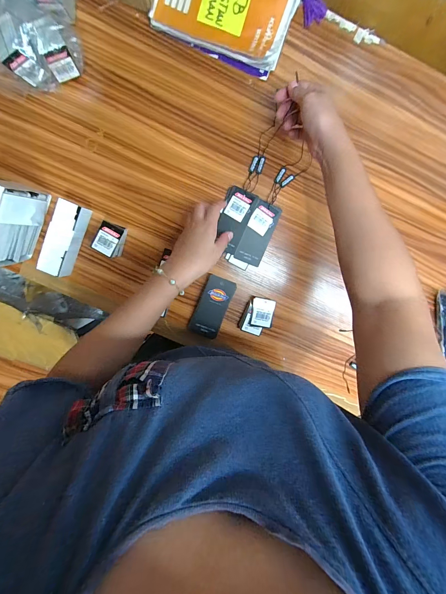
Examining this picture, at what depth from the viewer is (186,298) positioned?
485mm

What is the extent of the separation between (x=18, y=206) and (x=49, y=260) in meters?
0.085

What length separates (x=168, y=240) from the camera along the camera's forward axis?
0.475 m

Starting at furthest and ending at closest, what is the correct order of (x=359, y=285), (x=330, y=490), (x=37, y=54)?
(x=37, y=54)
(x=359, y=285)
(x=330, y=490)

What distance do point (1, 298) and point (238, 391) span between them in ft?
1.769

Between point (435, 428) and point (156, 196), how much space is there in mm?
471

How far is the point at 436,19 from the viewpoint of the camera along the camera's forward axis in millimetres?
392

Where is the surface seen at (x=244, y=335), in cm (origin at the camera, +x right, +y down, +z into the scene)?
(4.0, 7.3, 50.1)

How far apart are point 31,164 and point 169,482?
0.526 metres

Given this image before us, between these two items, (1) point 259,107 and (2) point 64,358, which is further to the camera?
(1) point 259,107

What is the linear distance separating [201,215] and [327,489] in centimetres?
35.8

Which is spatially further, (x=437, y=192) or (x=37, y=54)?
(x=437, y=192)

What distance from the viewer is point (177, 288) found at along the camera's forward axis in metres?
0.364

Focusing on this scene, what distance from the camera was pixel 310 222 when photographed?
0.476 metres

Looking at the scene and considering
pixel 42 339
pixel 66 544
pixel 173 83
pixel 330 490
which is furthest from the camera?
pixel 42 339

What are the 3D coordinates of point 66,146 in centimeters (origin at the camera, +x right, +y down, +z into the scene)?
(-26.2, -25.1, 44.1)

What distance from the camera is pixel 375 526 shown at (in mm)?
158

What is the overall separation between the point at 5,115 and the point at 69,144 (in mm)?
110

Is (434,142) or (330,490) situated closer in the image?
(330,490)

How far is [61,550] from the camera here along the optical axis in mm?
131

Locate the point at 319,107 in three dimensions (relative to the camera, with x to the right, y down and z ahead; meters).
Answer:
(0.122, -0.239, 0.333)

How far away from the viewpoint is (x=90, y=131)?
44.0 centimetres

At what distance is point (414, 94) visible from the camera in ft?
1.448
